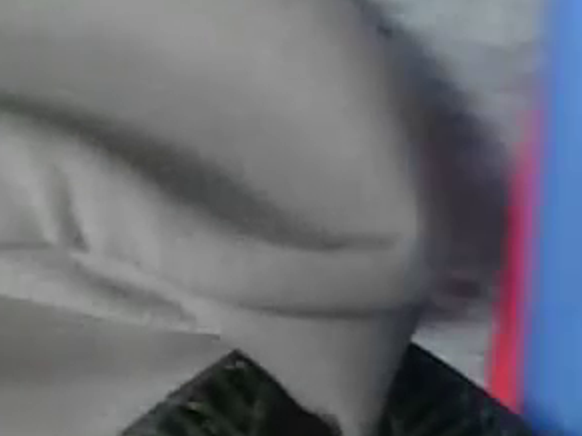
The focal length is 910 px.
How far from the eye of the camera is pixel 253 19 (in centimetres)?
10.9

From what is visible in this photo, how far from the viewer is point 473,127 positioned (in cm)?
12.2

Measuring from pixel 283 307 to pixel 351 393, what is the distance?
1.5cm

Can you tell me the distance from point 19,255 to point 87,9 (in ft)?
0.106

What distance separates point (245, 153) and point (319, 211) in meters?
0.012

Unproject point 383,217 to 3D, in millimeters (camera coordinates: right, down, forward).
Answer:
(12, 0, 114)

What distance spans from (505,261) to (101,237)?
5.8 cm

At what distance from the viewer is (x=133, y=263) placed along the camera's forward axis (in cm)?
11.7

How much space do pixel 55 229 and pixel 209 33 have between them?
0.102ft

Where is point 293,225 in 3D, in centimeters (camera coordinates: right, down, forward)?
(0.0, 0.1, 11.6)

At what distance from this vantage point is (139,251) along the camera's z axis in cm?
11.6

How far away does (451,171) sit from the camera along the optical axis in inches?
4.99

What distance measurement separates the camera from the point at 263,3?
4.26 inches

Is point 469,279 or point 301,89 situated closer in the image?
point 301,89

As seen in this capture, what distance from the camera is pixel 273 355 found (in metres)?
0.116

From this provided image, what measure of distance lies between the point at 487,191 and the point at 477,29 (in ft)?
0.081

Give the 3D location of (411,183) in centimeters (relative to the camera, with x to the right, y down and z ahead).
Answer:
(1.5, -0.4, 11.3)

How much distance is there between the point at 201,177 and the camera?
4.56 inches

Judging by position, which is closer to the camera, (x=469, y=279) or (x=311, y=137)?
(x=311, y=137)

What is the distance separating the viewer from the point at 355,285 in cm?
11.5
